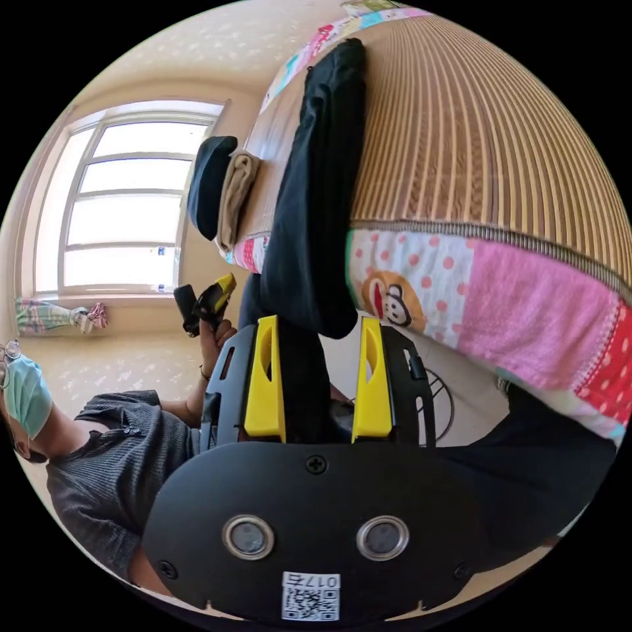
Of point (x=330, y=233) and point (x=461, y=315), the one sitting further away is point (x=330, y=233).
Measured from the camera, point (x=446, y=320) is 5 inches away.
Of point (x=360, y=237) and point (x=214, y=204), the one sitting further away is point (x=214, y=204).
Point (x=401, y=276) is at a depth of 6 inches.
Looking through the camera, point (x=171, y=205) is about 48 inches away.
